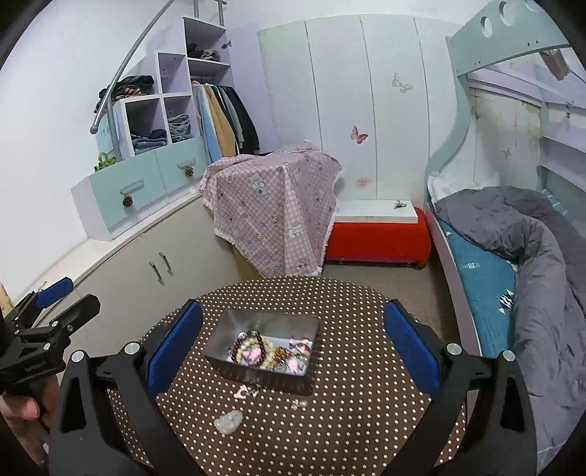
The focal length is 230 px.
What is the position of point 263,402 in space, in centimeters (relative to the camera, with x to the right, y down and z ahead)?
(-3.8, 21.6, 24.1)

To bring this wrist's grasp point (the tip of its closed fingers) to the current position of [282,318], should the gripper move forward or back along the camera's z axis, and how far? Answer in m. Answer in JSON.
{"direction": "forward", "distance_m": 0.175}

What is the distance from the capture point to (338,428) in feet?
0.639

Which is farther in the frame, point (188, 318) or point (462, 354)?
point (188, 318)

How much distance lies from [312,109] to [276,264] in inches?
42.75

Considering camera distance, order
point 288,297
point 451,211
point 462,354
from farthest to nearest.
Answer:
point 451,211 → point 288,297 → point 462,354

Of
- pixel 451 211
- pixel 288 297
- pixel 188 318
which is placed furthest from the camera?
pixel 451 211

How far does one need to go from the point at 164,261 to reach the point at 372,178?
1.411m

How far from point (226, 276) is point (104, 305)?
0.779m

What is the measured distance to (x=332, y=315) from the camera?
1.196 feet

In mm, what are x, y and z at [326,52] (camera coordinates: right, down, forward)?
(235, -1272, 1146)

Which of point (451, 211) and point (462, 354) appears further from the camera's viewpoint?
point (451, 211)

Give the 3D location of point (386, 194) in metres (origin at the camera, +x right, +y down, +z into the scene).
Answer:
(0.694, -0.327, 1.543)

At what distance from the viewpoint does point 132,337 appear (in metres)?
0.677

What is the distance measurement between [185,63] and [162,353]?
1.487 metres

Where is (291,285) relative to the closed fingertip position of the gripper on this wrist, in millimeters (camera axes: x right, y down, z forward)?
(-3, 57, 320)

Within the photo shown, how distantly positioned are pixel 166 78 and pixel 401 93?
1.511 metres

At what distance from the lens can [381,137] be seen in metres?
1.351

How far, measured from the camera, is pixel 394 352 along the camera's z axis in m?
0.275

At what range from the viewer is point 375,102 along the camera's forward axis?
1241mm

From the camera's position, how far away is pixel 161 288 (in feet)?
2.779

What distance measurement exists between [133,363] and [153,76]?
129.2 cm

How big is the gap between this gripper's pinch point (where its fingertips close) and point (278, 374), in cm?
14.8

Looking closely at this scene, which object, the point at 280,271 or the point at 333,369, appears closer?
the point at 333,369

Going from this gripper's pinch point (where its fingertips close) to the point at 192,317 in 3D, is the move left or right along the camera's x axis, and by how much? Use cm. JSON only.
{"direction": "left", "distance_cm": 4.9}

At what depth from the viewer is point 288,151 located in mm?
1360

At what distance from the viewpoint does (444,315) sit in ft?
3.294
